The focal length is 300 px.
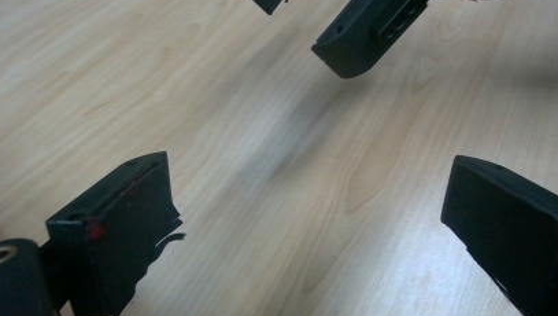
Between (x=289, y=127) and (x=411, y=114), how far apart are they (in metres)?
0.101

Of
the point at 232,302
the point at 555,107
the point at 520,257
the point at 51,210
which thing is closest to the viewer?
the point at 520,257

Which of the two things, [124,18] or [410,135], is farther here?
[124,18]

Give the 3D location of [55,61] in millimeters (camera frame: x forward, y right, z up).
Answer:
(285, -215, 93)

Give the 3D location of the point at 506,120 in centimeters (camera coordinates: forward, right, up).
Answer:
(23.8, 18.4, 3.0)

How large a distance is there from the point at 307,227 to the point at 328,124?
87 millimetres

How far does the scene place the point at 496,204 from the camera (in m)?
0.072

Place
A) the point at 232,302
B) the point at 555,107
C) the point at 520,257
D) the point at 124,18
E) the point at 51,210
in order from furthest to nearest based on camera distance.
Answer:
the point at 124,18
the point at 555,107
the point at 51,210
the point at 232,302
the point at 520,257

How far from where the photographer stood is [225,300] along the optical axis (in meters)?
0.177

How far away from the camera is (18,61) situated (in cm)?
28.6

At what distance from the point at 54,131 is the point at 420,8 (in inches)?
10.77

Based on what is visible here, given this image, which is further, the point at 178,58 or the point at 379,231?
the point at 178,58

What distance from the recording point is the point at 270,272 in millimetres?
184

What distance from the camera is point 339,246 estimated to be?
0.191 metres

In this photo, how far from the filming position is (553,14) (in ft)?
0.992

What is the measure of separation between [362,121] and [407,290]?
12.6 centimetres

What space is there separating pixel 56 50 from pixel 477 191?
0.366 meters

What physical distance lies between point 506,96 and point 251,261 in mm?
249

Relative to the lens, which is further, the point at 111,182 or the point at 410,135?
the point at 410,135

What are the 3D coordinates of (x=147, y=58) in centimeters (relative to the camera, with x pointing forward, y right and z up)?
(28.3, -12.6, 9.5)

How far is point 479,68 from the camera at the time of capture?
0.267 m

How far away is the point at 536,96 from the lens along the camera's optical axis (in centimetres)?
24.9

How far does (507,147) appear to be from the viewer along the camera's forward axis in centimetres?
22.5
